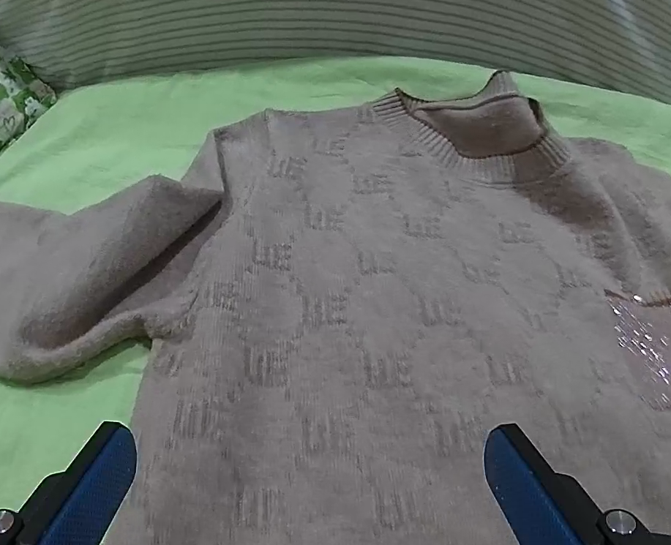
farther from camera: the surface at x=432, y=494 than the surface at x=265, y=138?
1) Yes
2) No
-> 2) No
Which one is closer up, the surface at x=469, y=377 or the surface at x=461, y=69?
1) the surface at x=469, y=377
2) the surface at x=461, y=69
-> 1) the surface at x=469, y=377
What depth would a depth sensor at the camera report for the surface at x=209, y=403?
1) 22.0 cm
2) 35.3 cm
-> 1) 22.0 cm
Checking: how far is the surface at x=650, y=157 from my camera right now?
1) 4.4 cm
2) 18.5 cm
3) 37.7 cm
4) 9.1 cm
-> 3) 37.7 cm
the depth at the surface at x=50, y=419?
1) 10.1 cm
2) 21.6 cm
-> 2) 21.6 cm
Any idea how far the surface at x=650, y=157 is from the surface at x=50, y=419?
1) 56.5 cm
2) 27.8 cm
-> 1) 56.5 cm
